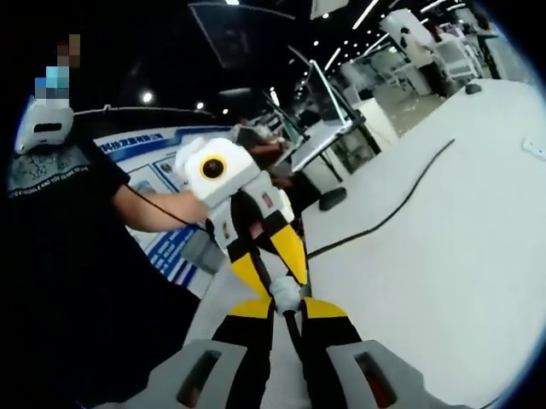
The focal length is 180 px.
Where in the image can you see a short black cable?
(294, 327)

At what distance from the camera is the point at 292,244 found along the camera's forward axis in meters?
0.151

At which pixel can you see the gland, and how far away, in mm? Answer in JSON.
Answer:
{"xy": [283, 292], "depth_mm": 113}

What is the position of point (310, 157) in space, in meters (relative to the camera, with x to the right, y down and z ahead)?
(0.098, -0.178, 0.567)

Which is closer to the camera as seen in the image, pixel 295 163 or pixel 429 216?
pixel 429 216

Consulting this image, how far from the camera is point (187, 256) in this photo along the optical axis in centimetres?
76.6

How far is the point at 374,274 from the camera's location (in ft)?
0.835

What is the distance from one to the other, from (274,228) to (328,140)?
0.473 m

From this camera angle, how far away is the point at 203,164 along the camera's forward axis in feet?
0.514

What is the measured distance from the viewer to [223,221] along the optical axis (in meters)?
0.184

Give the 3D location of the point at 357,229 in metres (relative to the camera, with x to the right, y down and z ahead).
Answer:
(0.167, 0.040, 0.368)

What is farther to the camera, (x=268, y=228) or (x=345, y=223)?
(x=345, y=223)

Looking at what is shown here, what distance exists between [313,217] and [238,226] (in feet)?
1.297

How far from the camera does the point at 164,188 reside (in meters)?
1.468

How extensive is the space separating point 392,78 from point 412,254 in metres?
4.730

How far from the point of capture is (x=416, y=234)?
0.240 metres

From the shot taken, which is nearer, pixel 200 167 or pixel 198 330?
pixel 200 167

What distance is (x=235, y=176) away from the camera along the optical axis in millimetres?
171

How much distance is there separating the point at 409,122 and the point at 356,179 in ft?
8.572
